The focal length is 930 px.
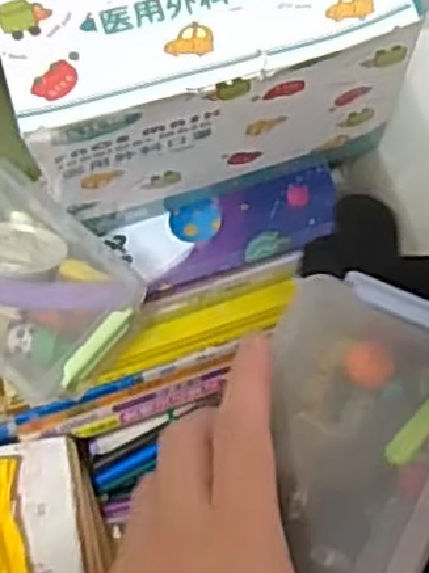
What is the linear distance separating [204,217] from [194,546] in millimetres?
274

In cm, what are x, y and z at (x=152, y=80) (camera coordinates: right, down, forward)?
(-2.7, -9.0, 40.0)

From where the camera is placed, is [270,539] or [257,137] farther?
[257,137]

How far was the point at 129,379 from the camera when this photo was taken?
2.005 feet

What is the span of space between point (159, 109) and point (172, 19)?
0.042 meters

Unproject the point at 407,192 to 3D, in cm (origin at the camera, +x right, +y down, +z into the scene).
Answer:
(11.4, -5.6, 54.1)

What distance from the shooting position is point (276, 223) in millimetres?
543

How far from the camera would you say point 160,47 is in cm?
40.5

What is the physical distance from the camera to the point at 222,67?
0.402 m

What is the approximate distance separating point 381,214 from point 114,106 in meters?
0.124

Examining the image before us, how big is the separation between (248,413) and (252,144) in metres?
0.195

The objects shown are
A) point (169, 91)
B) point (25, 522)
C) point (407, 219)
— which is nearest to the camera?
point (169, 91)

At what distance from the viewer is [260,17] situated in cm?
41.0

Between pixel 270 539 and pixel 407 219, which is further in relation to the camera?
pixel 407 219

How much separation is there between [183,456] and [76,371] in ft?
0.482

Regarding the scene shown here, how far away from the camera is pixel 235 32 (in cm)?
40.7

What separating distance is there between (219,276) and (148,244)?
45 millimetres

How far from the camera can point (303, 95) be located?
44.2 centimetres

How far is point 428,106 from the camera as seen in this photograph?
0.540 metres

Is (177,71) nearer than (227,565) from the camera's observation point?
No

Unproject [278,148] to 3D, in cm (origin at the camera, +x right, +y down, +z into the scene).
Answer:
(3.4, -7.4, 49.1)

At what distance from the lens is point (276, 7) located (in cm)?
41.2

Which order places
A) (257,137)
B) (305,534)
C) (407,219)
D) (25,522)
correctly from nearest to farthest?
(305,534) → (257,137) → (407,219) → (25,522)
